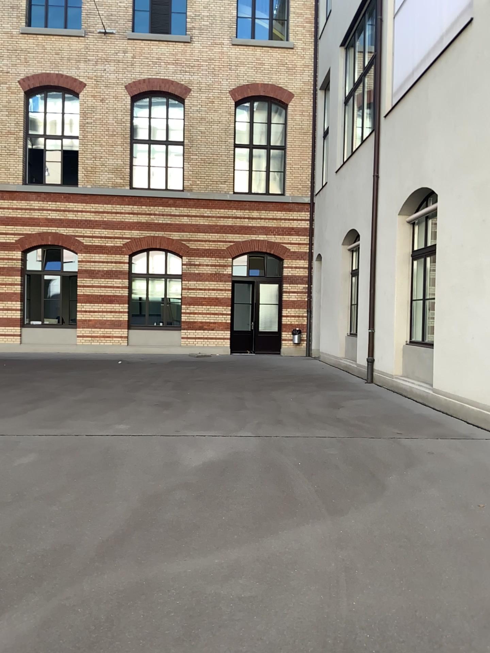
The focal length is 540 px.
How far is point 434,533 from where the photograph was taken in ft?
11.0

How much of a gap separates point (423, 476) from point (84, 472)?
9.11ft

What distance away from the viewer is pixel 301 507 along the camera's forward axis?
12.3ft

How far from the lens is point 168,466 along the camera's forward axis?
4.61 metres

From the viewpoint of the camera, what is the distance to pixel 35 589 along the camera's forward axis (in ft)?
8.67

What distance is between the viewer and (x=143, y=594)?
103 inches

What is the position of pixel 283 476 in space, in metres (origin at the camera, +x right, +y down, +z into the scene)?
(0.30, 1.23, 4.41)

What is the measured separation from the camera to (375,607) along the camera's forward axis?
2.52 metres

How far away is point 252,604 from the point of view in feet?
8.32

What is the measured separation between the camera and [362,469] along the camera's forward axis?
4.63 meters

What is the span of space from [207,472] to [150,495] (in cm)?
65

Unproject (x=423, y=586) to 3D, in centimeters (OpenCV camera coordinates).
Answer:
(88, 130, 270)

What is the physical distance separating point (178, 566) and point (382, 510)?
1.54m

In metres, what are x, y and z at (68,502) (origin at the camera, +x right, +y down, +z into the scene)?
(-1.23, 1.24, 3.78)

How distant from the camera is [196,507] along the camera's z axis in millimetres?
3721
